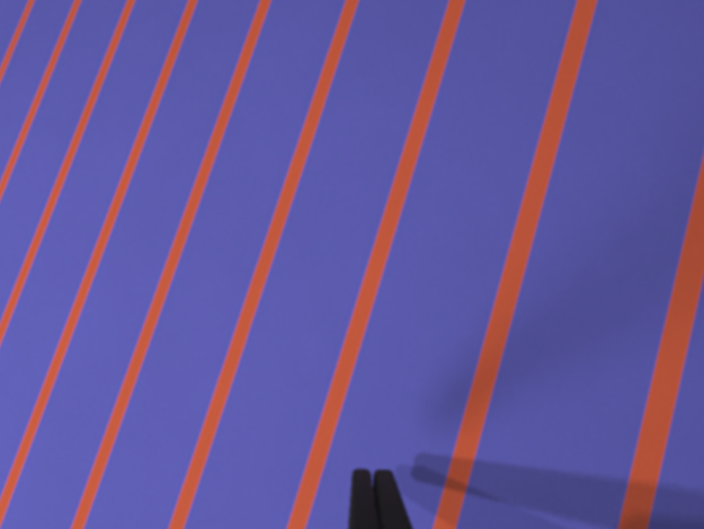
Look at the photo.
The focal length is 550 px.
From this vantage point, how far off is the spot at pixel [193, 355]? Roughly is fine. Approx. 22 cm
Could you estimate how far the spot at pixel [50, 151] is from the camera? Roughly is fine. Approx. 29 cm
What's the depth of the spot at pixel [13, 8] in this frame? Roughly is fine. Approx. 34 cm
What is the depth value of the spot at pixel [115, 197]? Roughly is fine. Approx. 26 cm
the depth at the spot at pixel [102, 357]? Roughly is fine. Approx. 24 cm
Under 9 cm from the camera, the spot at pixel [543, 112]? No
